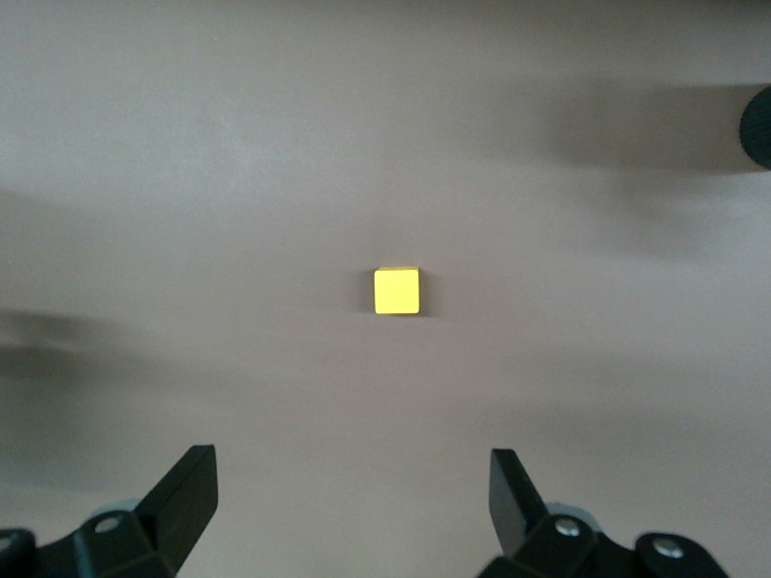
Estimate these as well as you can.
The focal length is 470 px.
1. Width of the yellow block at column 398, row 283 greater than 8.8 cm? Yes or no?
no
